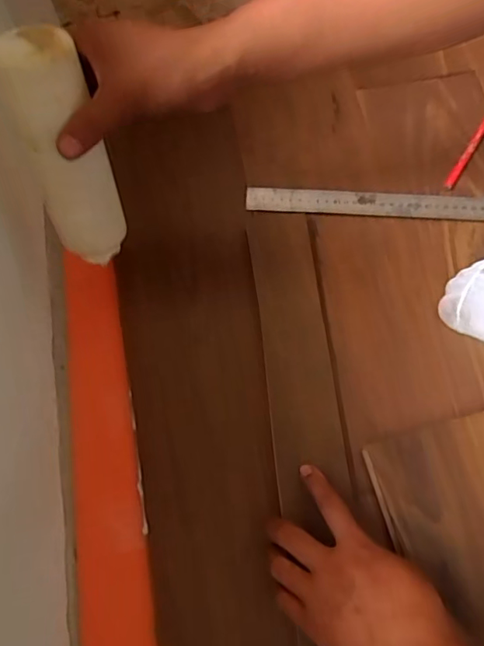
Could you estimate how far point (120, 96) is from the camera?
0.376 m

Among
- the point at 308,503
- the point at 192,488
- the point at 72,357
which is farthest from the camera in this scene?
the point at 72,357

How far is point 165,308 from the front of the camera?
0.539 m

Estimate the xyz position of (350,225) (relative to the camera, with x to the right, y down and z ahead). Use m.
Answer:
(0.119, -0.106, 0.564)

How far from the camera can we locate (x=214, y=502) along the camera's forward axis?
18.70 inches

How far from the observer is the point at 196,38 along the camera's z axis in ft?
1.197

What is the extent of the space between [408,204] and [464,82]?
0.182 m

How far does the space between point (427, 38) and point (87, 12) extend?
0.396m

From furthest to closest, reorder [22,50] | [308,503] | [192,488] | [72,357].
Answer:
[72,357] > [192,488] > [308,503] > [22,50]

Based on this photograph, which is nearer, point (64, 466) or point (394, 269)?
point (64, 466)

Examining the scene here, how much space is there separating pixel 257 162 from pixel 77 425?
13.72 inches

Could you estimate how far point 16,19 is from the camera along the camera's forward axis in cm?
55.9

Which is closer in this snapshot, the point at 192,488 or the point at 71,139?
the point at 71,139

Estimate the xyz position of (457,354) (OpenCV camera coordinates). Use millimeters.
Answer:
(216, 31, 513)

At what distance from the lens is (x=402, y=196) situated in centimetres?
56.7

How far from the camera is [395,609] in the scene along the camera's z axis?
34.6cm

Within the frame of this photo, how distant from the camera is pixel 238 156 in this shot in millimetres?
592

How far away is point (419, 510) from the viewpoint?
44.3cm

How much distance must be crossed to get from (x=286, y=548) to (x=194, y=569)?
111 mm

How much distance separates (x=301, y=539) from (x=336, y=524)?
0.101ft

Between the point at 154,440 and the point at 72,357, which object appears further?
the point at 72,357

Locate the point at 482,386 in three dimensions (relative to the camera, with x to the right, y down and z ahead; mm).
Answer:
(237, 63, 504)

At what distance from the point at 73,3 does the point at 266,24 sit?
0.324m
